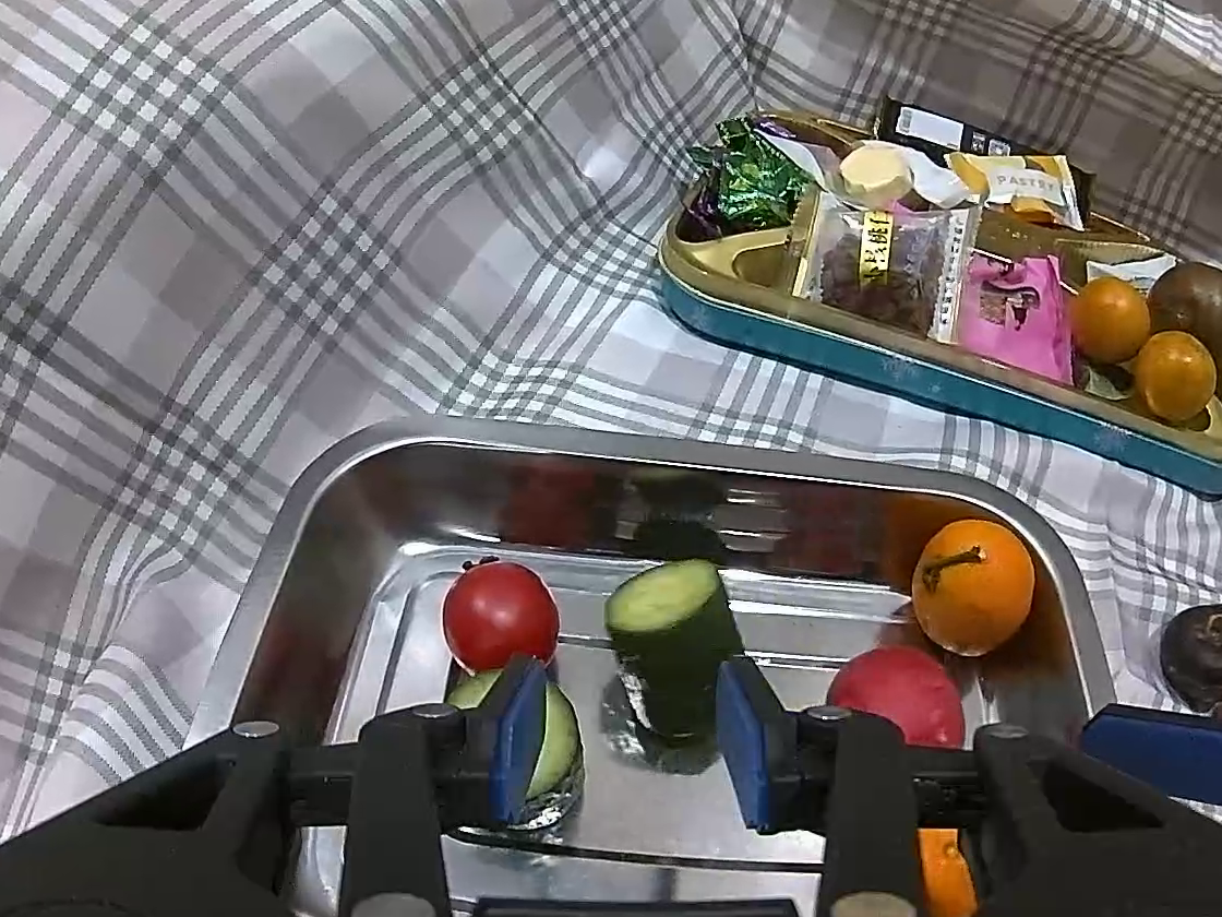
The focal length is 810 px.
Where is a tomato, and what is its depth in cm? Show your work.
Pixel: (498, 612)
Opposite edges: (443, 620), (556, 606)
Span in pixels = sqrt((556 - 443)^2 + (620 - 606)^2) = 114 px
True span: about 3.2 cm
Depth = focal length * true span / span in pixels = 810 * 3.2 / 114 = 22.7 cm
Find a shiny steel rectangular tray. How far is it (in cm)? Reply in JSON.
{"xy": [334, 638], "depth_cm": 23.3}
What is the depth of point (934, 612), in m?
0.240
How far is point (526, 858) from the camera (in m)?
0.206
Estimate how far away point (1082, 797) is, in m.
0.075
